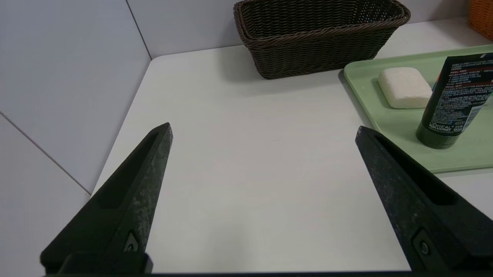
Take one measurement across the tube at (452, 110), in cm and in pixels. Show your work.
True size ≈ 12.3 cm
Opposite edges: (436, 148), (479, 54)
Size in the image = √((479 − 436)² + (148 − 54)²) = 103 px
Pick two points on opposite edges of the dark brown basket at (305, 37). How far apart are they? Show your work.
True size ≈ 26.4 cm
Opposite edges: (241, 39), (387, 39)
Size in the image = 387 − 241 = 146 px
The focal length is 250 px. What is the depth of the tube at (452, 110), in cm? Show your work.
Depth = focal length × true size ÷ size in the image = 250 × 12.3 ÷ 103 = 29.9 cm
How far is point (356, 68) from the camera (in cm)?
48.1
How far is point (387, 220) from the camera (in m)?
0.279
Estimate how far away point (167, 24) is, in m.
0.582
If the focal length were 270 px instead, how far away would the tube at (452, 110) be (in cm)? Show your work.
Depth = focal length × true size ÷ size in the image = 270 × 12.3 ÷ 103 = 32.2 cm
